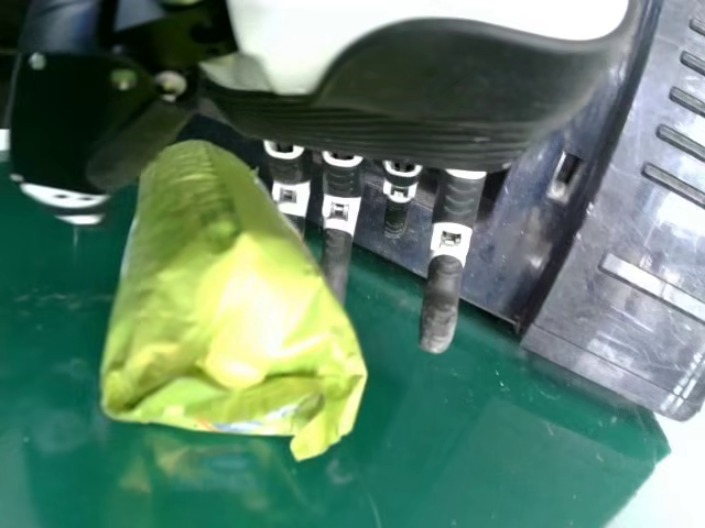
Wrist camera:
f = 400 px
**Let me know the depth of the surface at (328, 351). Answer in a sentence.**
The z-distance from the camera to the surface at (328, 351) is 79 mm.

**Work out how far the surface at (560, 387) is from the camera's viewpoint. Answer in a sentence.**
Looking through the camera, the surface at (560, 387) is about 173 mm away.

**Could you estimate how far the surface at (126, 450) is from the camera? Answer in a sentence.**
From the viewpoint of this photo, the surface at (126, 450) is 70 mm away.

**Which is further off, the surface at (579, 495) or the surface at (488, 267)? Answer in a sentence.**
From the camera's viewpoint, the farther of the surface at (579, 495) and the surface at (488, 267) is the surface at (488, 267).

**What is the distance between the surface at (579, 495) and the surface at (126, 450), measured point to point? Answer in a sentence.**
The surface at (579, 495) and the surface at (126, 450) are 134 mm apart.

**Guess how far the surface at (640, 513) is from the lens. Answer in a sentence.**
The surface at (640, 513) is at a depth of 100 mm.

**What's the depth to the surface at (158, 448)? Answer in a sentence.**
The camera sees the surface at (158, 448) at a depth of 75 mm.

